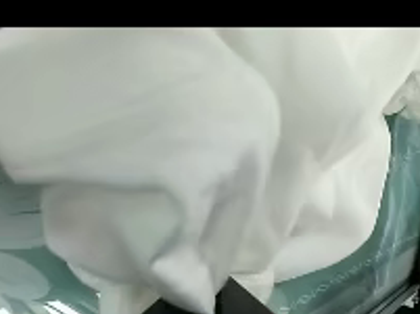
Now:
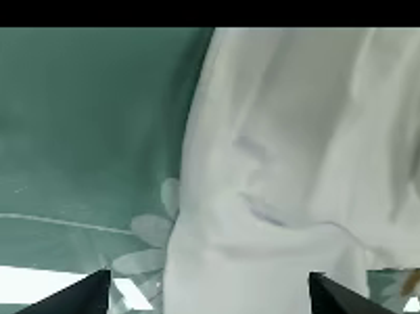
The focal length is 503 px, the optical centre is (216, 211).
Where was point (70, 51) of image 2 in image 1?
out of view
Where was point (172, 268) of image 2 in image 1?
out of view
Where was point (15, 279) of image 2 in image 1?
out of view
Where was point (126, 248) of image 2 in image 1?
out of view
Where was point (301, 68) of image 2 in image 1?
out of view
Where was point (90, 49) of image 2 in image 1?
out of view
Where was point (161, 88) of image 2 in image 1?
out of view
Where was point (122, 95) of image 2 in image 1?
out of view
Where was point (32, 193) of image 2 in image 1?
out of view
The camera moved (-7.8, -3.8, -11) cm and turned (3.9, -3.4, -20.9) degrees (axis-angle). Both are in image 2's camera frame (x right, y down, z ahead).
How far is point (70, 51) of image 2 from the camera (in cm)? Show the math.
In image 1: out of view, so can't triangulate
Depth by eye: about 17.2 cm
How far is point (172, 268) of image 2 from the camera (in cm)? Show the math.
In image 1: out of view, so can't triangulate
Depth by eye: about 25.8 cm
